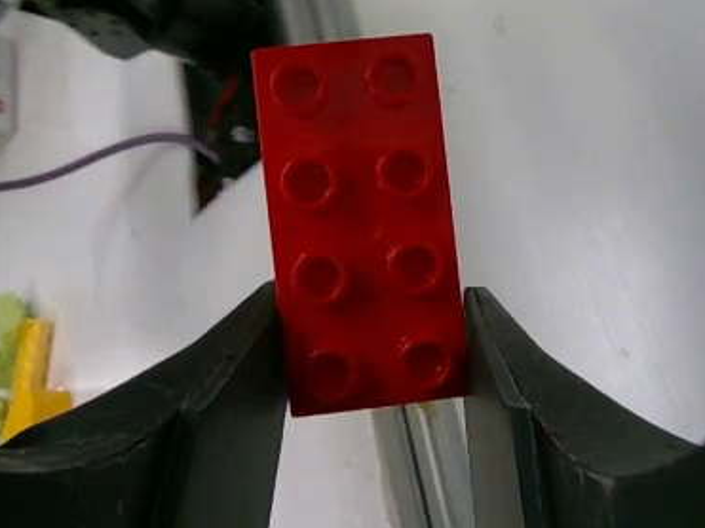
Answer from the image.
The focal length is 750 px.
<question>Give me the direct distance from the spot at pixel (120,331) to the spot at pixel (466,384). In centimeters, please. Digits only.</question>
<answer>47.5</answer>
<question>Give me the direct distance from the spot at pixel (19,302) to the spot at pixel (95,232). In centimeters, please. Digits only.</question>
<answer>10.5</answer>
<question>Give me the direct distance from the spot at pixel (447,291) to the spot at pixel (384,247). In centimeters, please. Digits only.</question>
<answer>1.3</answer>
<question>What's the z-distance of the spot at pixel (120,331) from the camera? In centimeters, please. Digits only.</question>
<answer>56.4</answer>
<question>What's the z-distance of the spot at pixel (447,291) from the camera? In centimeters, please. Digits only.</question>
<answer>12.9</answer>
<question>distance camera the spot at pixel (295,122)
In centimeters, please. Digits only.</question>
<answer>13.2</answer>
